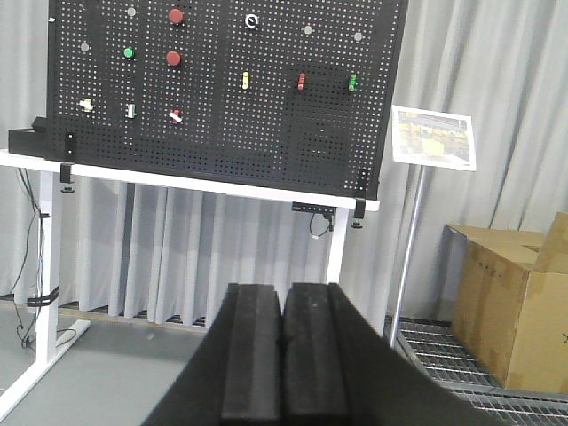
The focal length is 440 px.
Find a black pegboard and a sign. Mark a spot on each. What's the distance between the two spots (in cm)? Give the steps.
Black pegboard: at (222, 116), depth ~ 129.7 cm
Sign: at (432, 137), depth ~ 155.4 cm
Difference across the image ~ 70.7 cm
Depth difference = 155.4 - 129.7 = 25.7 cm
Total distance = sqrt(difference across the image**2 + depth difference**2) = sqrt(70.7**2 + 25.7**2) = 75.2 cm
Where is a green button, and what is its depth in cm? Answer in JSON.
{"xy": [130, 52], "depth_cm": 125.1}
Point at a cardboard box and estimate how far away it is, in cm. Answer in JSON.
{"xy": [519, 311], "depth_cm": 156.9}
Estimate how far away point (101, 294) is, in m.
2.15
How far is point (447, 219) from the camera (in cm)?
217.6
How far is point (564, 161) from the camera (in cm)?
211.9
